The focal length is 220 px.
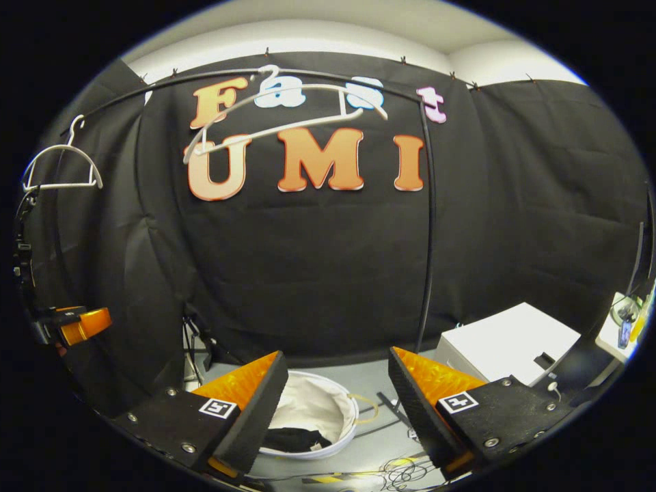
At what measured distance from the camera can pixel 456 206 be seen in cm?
100.3

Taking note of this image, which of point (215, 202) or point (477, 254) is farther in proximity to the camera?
point (477, 254)

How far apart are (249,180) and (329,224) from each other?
0.414m

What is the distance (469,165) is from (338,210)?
0.811m

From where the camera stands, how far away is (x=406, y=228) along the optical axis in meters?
0.996

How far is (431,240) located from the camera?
0.513 meters

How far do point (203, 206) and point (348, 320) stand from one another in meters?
0.964

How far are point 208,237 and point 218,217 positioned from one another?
0.382ft

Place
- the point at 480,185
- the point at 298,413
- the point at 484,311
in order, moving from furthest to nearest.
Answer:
the point at 484,311, the point at 480,185, the point at 298,413

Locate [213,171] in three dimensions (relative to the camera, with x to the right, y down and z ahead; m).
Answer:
(-0.513, -0.380, 0.832)

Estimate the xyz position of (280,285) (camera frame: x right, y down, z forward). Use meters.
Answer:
(-0.223, 0.212, 0.994)

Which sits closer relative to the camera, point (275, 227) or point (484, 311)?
point (275, 227)

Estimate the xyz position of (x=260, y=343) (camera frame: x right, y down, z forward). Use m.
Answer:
(-0.379, 0.615, 1.071)

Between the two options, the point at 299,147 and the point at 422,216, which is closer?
the point at 299,147

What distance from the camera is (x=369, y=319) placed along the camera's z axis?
110.0cm

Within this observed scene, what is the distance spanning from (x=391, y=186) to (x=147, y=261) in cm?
121.1

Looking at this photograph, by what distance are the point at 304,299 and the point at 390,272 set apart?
450mm

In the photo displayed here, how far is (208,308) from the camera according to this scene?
990 mm

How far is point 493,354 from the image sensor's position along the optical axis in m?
0.450

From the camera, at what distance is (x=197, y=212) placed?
0.870m

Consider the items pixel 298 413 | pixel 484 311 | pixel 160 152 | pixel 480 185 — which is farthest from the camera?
pixel 484 311

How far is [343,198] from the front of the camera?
36.61 inches

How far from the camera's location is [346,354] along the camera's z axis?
115.5cm
